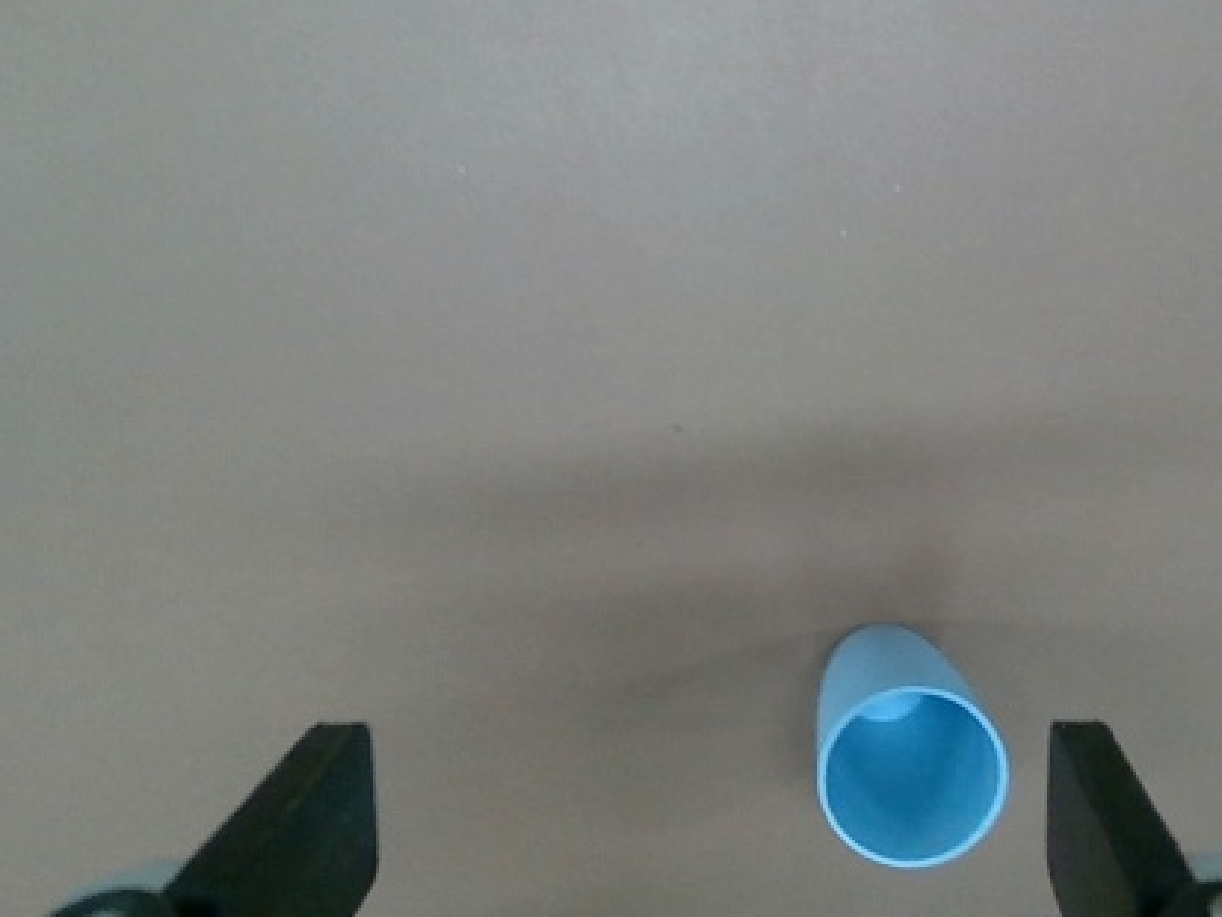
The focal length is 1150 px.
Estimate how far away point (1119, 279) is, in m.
0.550
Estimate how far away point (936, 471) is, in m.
0.561
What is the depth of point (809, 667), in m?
0.569
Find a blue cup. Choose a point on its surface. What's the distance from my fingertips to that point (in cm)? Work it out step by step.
Where the fingertips would meet: at (715, 748), depth ~ 16.4 cm
Blue cup: at (912, 761), depth ~ 53.7 cm
Ahead = object depth - fingertip depth = 53.7 - 16.4 = 37.3 cm
Right of the fingertips ~ 6.9 cm
Down from the fingertips ~ 14.8 cm
Distance = sqrt(ahead**2 + right**2 + down**2) = sqrt(37.3**2 + 6.9**2 + 14.8**2) = 40.7 cm
